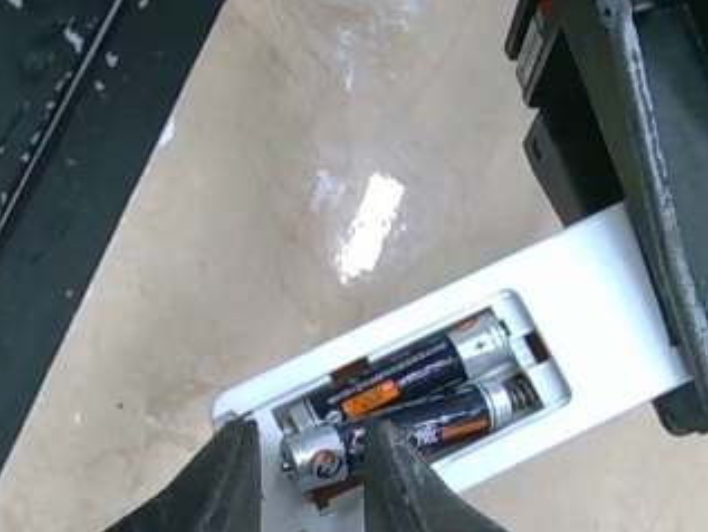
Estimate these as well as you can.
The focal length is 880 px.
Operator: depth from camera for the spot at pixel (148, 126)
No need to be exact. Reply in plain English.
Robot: Approximately 0.35 m.
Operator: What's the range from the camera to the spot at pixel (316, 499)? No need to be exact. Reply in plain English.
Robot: I'd say 0.15 m.
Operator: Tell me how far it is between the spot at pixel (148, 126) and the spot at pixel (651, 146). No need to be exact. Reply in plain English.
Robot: Looks like 0.24 m.
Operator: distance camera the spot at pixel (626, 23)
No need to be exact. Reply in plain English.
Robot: Its depth is about 0.15 m.
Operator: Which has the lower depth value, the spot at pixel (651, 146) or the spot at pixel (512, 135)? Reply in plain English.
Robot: Looks like the spot at pixel (651, 146).
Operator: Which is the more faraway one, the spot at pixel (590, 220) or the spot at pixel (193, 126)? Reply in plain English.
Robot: The spot at pixel (193, 126) is the more distant one.
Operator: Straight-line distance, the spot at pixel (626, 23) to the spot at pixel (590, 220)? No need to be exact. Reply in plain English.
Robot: The distance is about 0.04 m.
